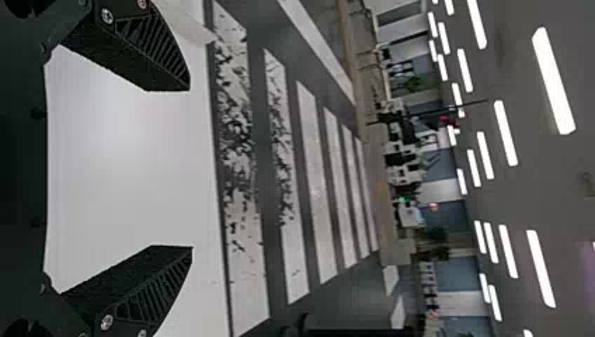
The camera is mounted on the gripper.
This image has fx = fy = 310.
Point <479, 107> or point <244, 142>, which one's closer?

point <244, 142>

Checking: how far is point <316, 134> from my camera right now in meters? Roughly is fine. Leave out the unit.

3.8

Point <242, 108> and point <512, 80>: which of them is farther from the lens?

point <512, 80>

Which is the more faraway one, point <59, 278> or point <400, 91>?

point <400, 91>

